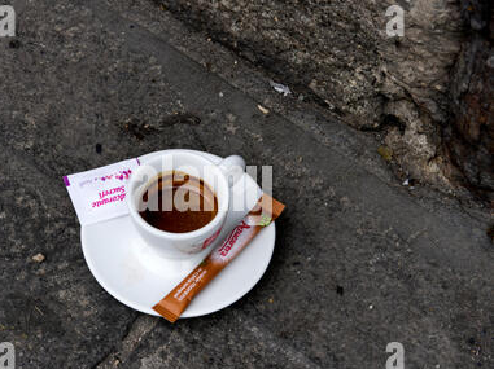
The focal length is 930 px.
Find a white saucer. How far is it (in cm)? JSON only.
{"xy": [164, 275], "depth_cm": 55.7}
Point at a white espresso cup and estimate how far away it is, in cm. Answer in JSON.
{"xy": [193, 168], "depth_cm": 55.4}
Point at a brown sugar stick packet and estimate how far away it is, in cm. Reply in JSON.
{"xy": [219, 258], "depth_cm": 55.9}
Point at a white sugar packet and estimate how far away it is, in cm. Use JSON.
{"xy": [101, 190], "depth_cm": 58.1}
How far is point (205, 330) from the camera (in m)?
0.571
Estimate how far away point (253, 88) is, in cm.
64.9
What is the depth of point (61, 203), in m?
0.608
